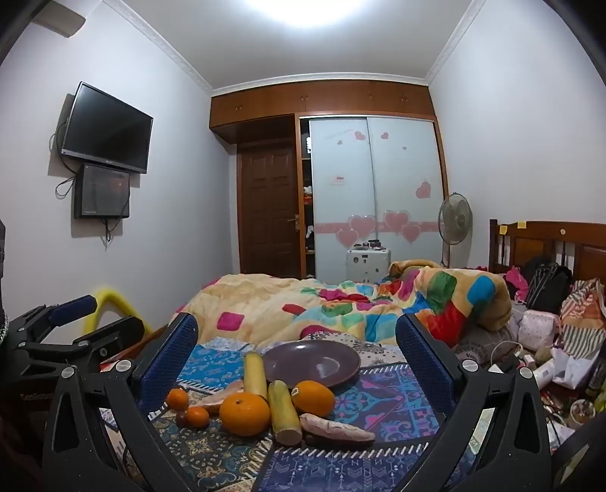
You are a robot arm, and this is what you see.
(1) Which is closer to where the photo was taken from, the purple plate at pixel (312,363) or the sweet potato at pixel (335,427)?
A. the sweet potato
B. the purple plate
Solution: A
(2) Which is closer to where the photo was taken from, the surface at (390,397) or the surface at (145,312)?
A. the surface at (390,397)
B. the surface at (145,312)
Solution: A
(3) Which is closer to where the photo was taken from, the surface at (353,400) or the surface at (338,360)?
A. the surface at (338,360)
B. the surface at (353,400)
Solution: B
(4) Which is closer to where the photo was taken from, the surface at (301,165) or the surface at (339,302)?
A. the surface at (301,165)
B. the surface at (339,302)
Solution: B
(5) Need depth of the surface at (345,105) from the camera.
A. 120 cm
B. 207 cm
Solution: B
